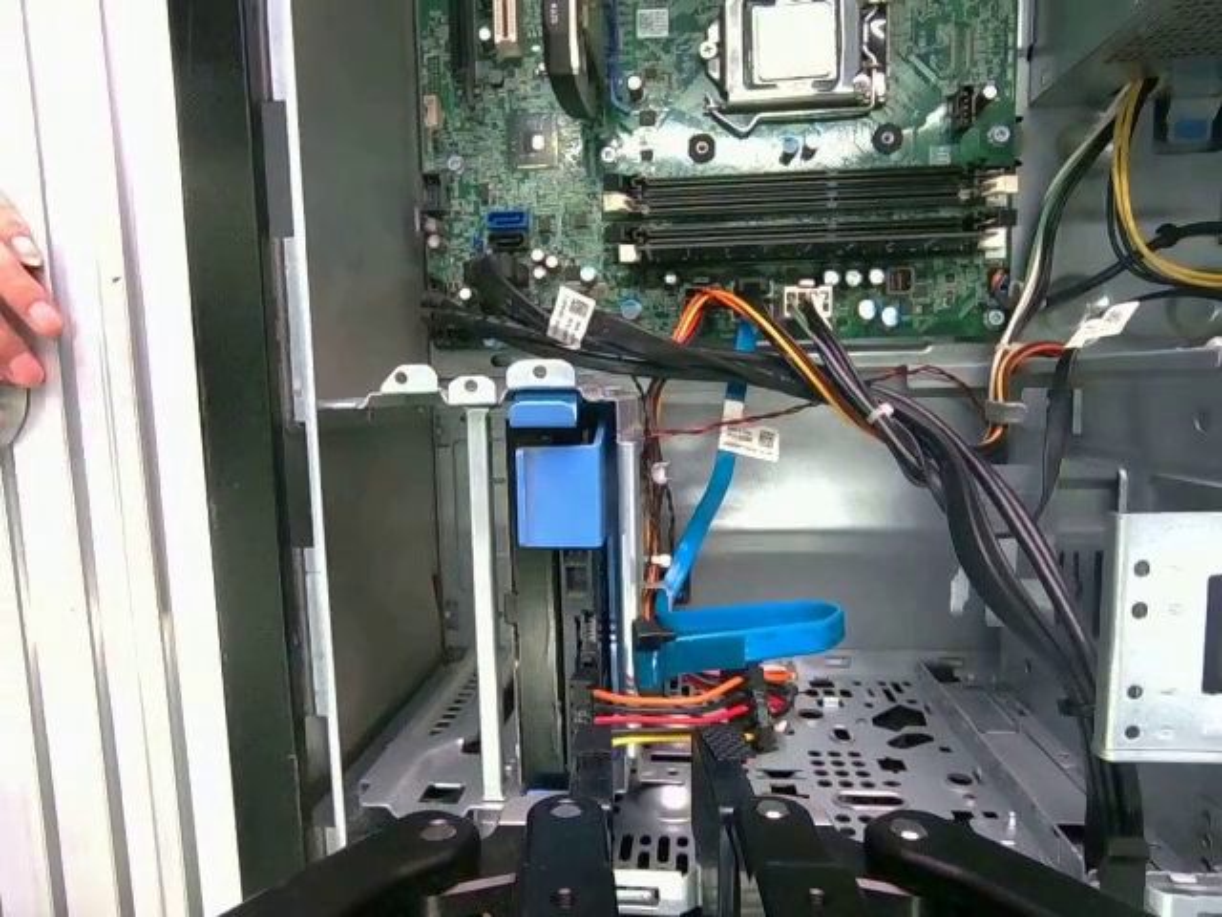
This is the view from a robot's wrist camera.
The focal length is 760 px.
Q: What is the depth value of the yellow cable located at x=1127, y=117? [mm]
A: Maybe 279 mm.
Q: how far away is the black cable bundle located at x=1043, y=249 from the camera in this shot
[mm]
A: Roughly 302 mm.
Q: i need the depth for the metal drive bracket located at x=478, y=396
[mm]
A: 191 mm.
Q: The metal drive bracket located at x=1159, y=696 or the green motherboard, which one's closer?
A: the metal drive bracket
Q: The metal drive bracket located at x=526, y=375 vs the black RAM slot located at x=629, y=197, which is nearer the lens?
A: the metal drive bracket
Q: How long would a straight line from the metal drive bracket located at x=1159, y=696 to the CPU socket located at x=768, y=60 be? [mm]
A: About 261 mm apart.
